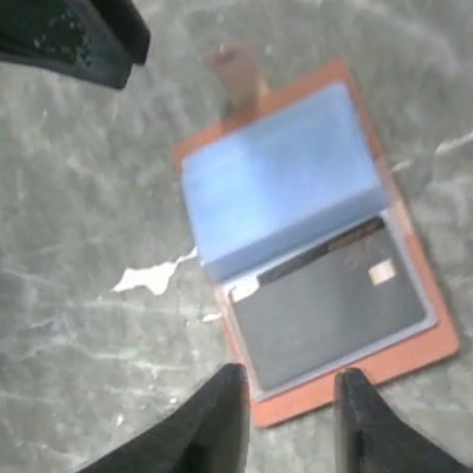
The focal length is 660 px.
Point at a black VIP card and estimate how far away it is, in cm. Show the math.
Pixel: (342, 302)
Opposite edges: (244, 345), (409, 268)
Size in the image = √((409 − 244)² + (345 − 268)²) = 182 px
Physical size ≈ 8.9 cm
Depth = focal length × physical size / size in the image = 660 × 8.9 / 182 = 32.3 cm
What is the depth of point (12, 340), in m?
0.373
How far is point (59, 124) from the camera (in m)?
0.390
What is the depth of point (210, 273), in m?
0.332
